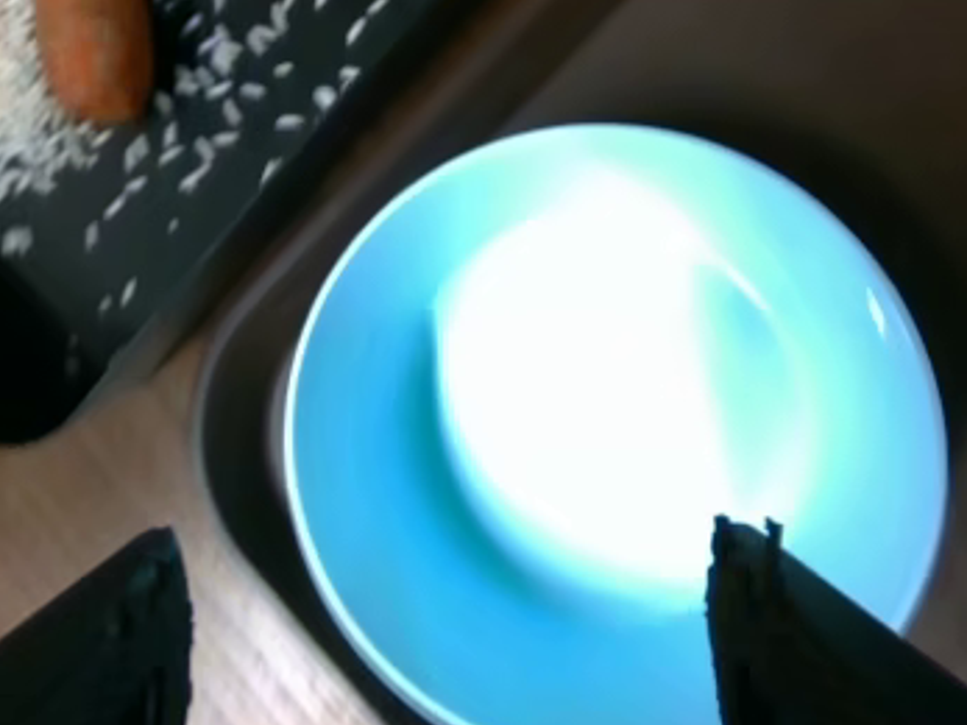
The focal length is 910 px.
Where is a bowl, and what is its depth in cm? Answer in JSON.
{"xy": [508, 612], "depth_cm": 20.1}
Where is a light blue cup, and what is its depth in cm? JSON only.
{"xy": [569, 690], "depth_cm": 18.2}
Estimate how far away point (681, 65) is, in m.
0.208
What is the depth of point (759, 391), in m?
0.201
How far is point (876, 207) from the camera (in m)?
0.198
